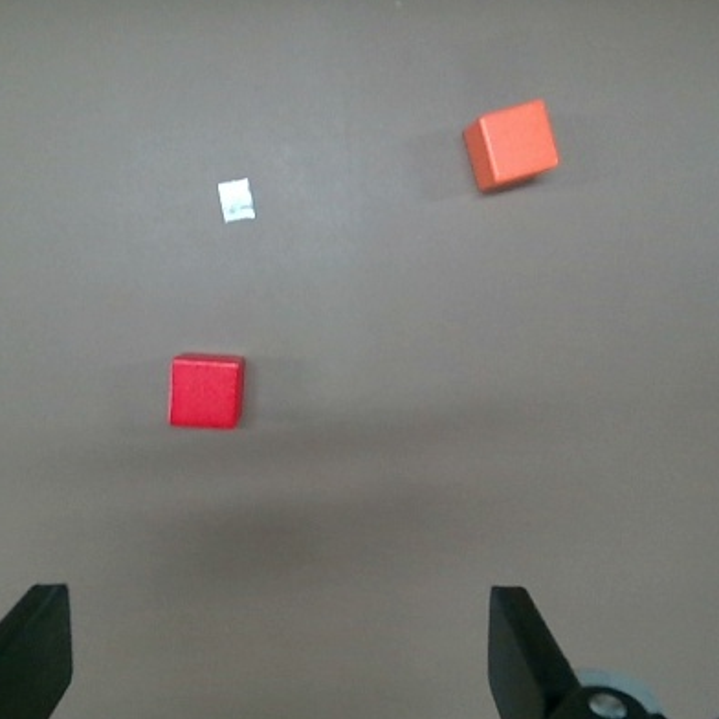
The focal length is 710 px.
<question>Which side edge of the image does the red block at (204, 380) fail to be nearer to than the orange cube at (510, 142), right or left?</question>
<answer>right</answer>
<question>If my eyes are on the small white tag at (237, 202) and I'm where the camera is, should I glance right or left to spot the orange cube at (510, 142)?</question>
<answer>right</answer>
<question>If y counts upward from the bottom of the image, does max(y of the small white tag at (237, 202), y of the red block at (204, 380)) equal the y of the small white tag at (237, 202)?</question>
<answer>yes</answer>
<question>If the next step is grabbing the small white tag at (237, 202), which way, left or right in the camera image, should the gripper head?</question>
<answer>left</answer>
<question>Starting a slow downward pan at the top of the picture, which would a viewer see before the other: the red block at (204, 380) or the orange cube at (510, 142)?</question>
<answer>the orange cube</answer>
<question>For a narrow frame that holds only half the photo, left or right, which half should go in so the red block at (204, 380) is included?</question>
<answer>left</answer>
